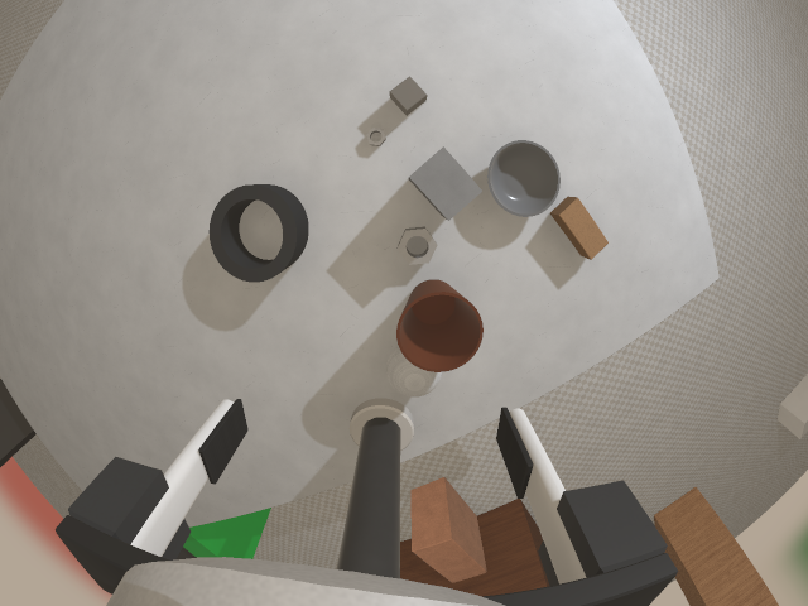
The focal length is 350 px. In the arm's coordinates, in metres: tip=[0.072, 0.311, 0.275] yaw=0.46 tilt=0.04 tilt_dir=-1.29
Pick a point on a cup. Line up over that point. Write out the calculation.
Cup: at (438, 327)
Spot straight below the gripper: (395, 251)
Error right in the picture ≈ 0.052 m
Error up in the picture ≈ -0.088 m
Picture right, in the arm's axes = (cos(yaw), sin(yaw)) = (cos(0.46), sin(0.46)) = (0.896, 0.444)
Picture up, in the arm's axes = (-sin(yaw), cos(yaw)) = (-0.444, 0.896)
Move = error right × picture right + error up × picture up = 0.052 × (0.896, 0.444) + (-0.088) × (-0.444, 0.896) = (0.086, -0.056) m
New position = tip + move = (0.072, 0.311) + (0.086, -0.056) = (0.158, 0.255) m
Length of the move = √(0.086² + (-0.056)²) = 0.103 m
Lined up already (within 0.02 m)? 0.103 ≥ 0.02, so no
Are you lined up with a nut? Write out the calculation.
Nut: at (422, 255)
Spot straight below the gripper: (395, 251)
Error right in the picture ≈ 0.030 m
Error up in the picture ≈ -0.001 m
Picture right, in the arm's axes = (cos(yaw), sin(yaw)) = (cos(0.46), sin(0.46)) = (0.896, 0.444)
Picture up, in the arm's axes = (-sin(yaw), cos(yaw)) = (-0.444, 0.896)
Move = error right × picture right + error up × picture up = 0.030 × (0.896, 0.444) + (-0.001) × (-0.444, 0.896) = (0.027, 0.012) m
New position = tip + move = (0.072, 0.311) + (0.027, 0.012) = (0.099, 0.323) m
Length of the move = √(0.027² + 0.012²) = 0.030 m
Lined up (within 0.02 m)? 0.030 ≥ 0.02, so no
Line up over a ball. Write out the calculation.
Ball: at (409, 376)
Spot straight below the gripper: (395, 251)
Error right in the picture ≈ 0.019 m
Error up in the picture ≈ -0.126 m
Picture right, in the arm's axes = (cos(yaw), sin(yaw)) = (cos(0.46), sin(0.46)) = (0.896, 0.444)
Picture up, in the arm's axes = (-sin(yaw), cos(yaw)) = (-0.444, 0.896)
Move = error right × picture right + error up × picture up = 0.019 × (0.896, 0.444) + (-0.126) × (-0.444, 0.896) = (0.073, -0.104) m
New position = tip + move = (0.072, 0.311) + (0.073, -0.104) = (0.145, 0.207) m
Length of the move = √(0.073² + (-0.104)²) = 0.127 m
Lined up already (within 0.02 m)? 0.127 ≥ 0.02, so no
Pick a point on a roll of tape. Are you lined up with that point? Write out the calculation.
Roll of tape: at (231, 239)
Spot straight below the gripper: (395, 251)
Error right in the picture ≈ -0.193 m
Error up in the picture ≈ 0.019 m
Picture right, in the arm's axes = (cos(yaw), sin(yaw)) = (cos(0.46), sin(0.46)) = (0.896, 0.444)
Picture up, in the arm's axes = (-sin(yaw), cos(yaw)) = (-0.444, 0.896)
Move = error right × picture right + error up × picture up = -0.193 × (0.896, 0.444) + 0.019 × (-0.444, 0.896) = (-0.181, -0.069) m
New position = tip + move = (0.072, 0.311) + (-0.181, -0.069) = (-0.109, 0.242) m
Length of the move = √((-0.181)² + (-0.069)²) = 0.194 m
Lined up (within 0.02 m)? 0.194 ≥ 0.02, so no
